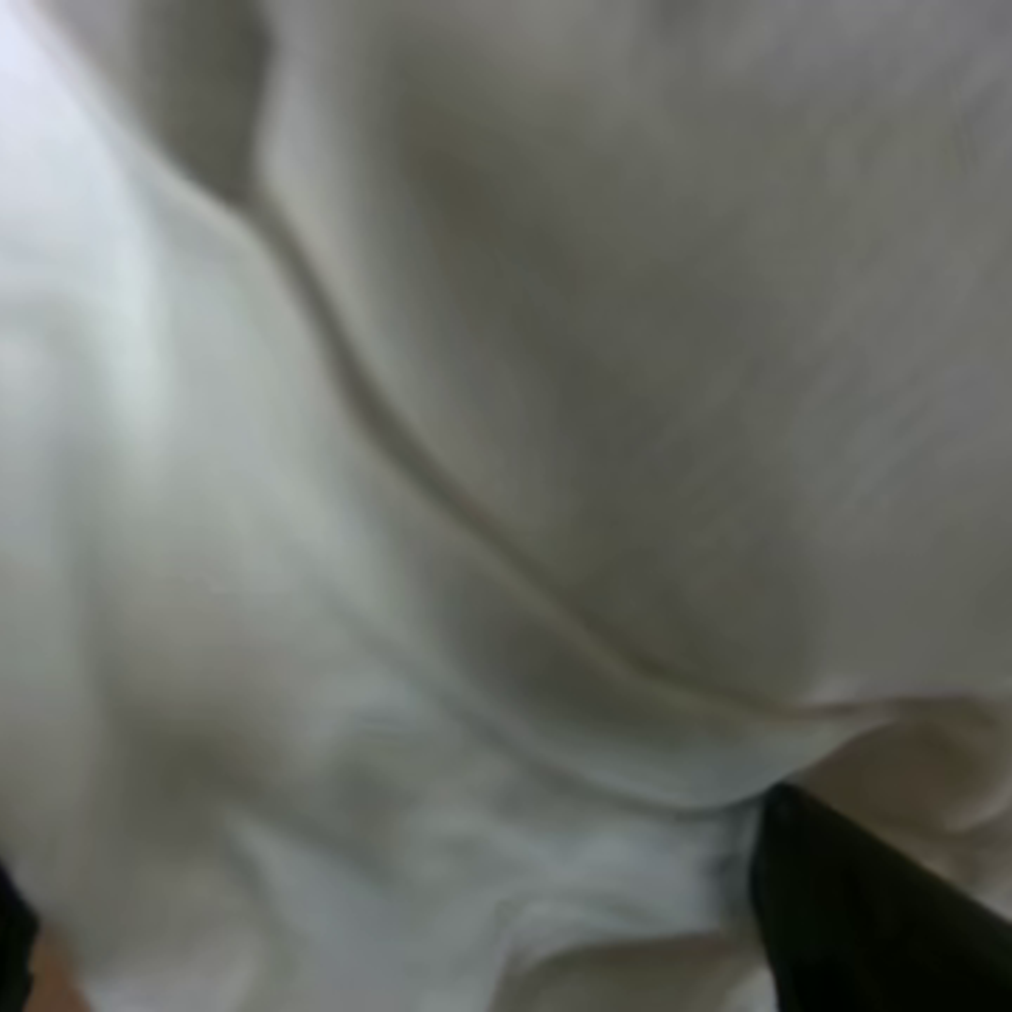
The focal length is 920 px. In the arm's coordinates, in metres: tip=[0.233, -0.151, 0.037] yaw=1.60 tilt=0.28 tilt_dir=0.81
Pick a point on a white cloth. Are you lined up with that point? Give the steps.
White cloth: pixel (470, 431)
Spot straight below the gripper: (355, 631)
Gap right in the image ≈ 0.015 m
Gap up in the image ≈ 0.027 m
Image right, in the arm's axes = (cos(yaw), sin(yaw)) = (cos(1.60), sin(1.60)) = (-0.029, 1.000)
Image up, in the arm's axes = (-sin(yaw), cos(yaw)) = (-1.000, -0.029)
Move = gap right · image right + gap up · image up = 0.015 · (-0.029, 1.000) + 0.027 · (-1.000, -0.029) = (-0.027, 0.014) m
New position = tip + move = (0.233, -0.151) + (-0.027, 0.014) = (0.206, -0.137) m
Distance to move = √((-0.027)² + 0.014²) = 0.030 m
Lined up (within 0.02 m)? 0.030 ≥ 0.02, so no
